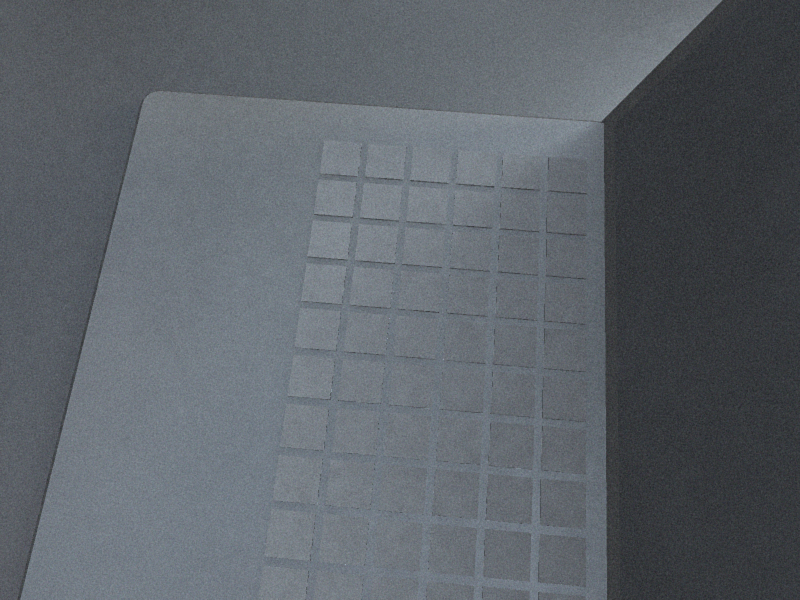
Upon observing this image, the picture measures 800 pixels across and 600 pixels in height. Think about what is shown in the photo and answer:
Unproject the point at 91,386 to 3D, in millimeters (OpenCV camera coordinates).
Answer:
(-116, 33, 280)

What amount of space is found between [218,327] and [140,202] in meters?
0.066

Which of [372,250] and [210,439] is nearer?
[210,439]

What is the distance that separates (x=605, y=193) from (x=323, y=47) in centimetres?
14.8

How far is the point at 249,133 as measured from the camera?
0.319 metres

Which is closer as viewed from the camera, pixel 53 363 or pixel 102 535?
pixel 102 535

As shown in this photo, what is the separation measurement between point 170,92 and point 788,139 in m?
0.245

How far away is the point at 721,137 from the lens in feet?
0.779

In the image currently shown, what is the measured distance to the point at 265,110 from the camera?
1.058ft

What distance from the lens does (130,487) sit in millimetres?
267

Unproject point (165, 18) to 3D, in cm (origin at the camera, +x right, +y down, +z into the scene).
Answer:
(-11.2, -13.4, 35.5)

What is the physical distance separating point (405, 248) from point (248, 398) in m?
0.085

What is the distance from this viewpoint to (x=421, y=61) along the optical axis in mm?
345

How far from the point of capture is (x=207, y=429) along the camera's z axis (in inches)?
10.81

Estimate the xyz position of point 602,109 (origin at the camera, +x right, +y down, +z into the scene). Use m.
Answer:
(0.091, -0.086, 0.336)

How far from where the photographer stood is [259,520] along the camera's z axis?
26.3cm

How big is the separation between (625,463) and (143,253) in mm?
201

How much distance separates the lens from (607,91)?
1.112 feet

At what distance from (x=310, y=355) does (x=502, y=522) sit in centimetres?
9.3

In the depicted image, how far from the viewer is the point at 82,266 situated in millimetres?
311

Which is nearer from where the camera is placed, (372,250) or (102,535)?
(102,535)
